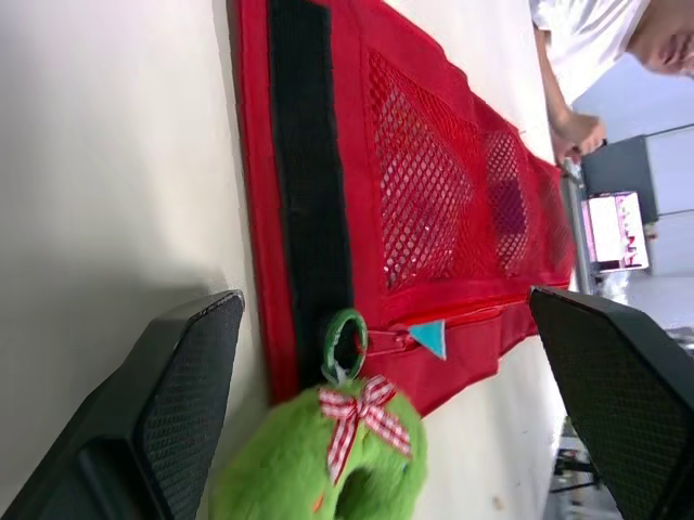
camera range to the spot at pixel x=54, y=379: 2.9 inches.
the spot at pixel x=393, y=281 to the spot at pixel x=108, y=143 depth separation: 2.3 inches.
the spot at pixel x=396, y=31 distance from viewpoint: 7.0 inches.
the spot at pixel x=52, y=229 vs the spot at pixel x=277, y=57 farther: The spot at pixel x=277, y=57.
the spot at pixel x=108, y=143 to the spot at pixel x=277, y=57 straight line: 2.1 inches.
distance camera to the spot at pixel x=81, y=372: 3.0 inches.
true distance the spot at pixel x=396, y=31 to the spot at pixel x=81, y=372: 6.6 inches.
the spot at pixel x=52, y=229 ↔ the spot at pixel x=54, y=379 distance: 1.0 inches.
